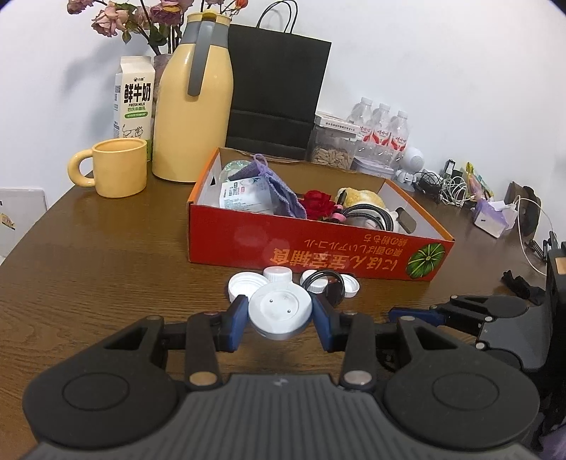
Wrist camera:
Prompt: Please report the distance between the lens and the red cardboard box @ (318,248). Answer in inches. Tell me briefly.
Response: Around 10.8 in.

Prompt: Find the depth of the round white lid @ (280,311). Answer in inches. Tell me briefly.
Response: 5.7 in from the camera.

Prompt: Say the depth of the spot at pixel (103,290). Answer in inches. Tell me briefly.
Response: 8.2 in or so.

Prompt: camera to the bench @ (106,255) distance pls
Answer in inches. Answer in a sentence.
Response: It's roughly 9.8 in from the lens.

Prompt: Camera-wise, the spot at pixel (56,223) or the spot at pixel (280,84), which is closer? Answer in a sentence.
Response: The spot at pixel (56,223) sits closer.

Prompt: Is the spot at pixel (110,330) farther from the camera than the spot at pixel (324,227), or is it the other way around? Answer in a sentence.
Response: That would be the spot at pixel (324,227).

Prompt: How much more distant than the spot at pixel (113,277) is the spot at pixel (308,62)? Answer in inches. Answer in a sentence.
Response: The spot at pixel (308,62) is 10.1 in farther back.

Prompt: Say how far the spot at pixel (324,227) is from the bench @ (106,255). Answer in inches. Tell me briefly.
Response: Close to 9.5 in.

